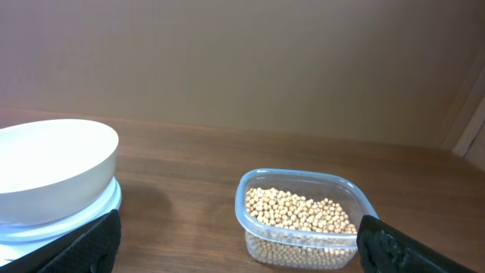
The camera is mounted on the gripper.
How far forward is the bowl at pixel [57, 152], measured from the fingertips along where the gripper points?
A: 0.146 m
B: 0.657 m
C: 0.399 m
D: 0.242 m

D

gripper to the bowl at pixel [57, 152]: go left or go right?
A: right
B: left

B

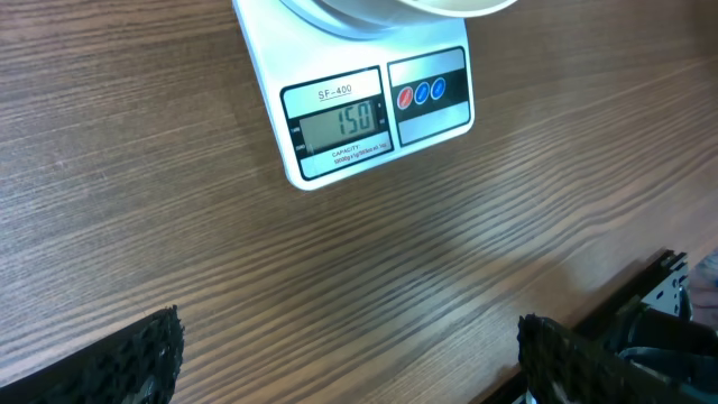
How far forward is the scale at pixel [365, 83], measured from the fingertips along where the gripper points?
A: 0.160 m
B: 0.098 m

A

